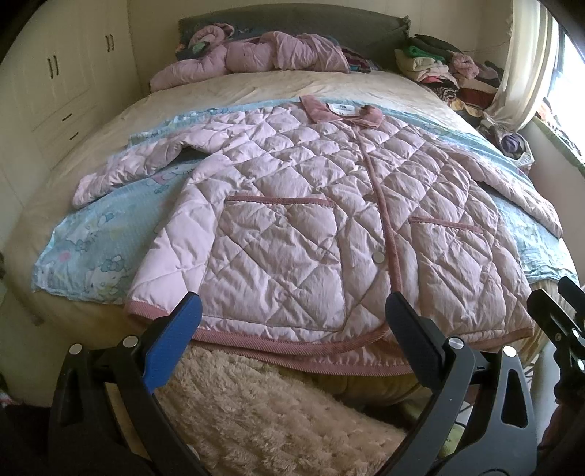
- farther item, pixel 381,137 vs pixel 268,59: pixel 268,59
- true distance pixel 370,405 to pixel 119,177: 0.61 metres
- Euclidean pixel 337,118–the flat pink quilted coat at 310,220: 0.38 metres
